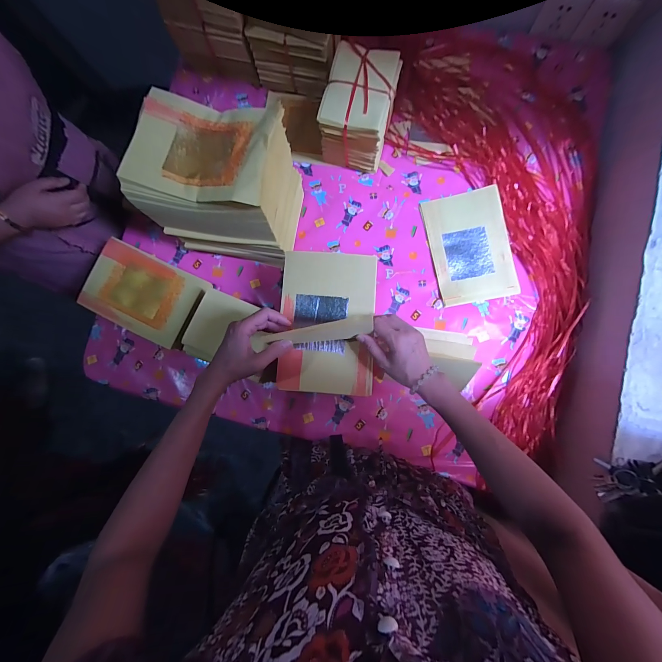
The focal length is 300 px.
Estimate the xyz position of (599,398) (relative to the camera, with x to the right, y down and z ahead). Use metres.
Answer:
(0.452, 0.114, 0.502)

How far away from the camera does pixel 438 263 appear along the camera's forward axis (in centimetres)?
64.2

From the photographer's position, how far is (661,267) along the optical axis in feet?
1.598

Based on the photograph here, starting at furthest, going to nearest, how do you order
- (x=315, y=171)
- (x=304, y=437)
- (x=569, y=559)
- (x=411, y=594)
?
(x=315, y=171), (x=304, y=437), (x=569, y=559), (x=411, y=594)

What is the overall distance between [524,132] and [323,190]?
45.9cm

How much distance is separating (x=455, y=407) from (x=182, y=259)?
62.5cm

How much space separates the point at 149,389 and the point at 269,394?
262mm

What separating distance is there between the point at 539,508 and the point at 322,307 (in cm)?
38.2

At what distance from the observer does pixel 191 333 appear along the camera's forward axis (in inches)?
21.76

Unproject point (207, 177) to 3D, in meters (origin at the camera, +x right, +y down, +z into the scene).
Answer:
(-0.189, -0.234, 0.456)

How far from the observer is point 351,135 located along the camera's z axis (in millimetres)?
575

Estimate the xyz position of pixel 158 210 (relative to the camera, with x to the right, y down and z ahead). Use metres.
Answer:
(-0.302, -0.212, 0.525)

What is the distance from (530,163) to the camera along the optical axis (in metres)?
0.647

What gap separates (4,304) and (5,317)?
57mm

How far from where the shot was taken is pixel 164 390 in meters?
0.651

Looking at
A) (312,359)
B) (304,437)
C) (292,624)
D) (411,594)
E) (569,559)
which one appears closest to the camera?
(292,624)

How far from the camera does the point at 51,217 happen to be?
1.789 ft

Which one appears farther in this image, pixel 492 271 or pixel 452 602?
pixel 492 271

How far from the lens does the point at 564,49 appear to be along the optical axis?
2.163ft

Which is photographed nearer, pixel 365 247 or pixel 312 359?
pixel 312 359

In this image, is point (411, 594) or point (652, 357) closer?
point (411, 594)

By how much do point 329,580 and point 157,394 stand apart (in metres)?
0.572

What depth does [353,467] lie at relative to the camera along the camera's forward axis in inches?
17.71
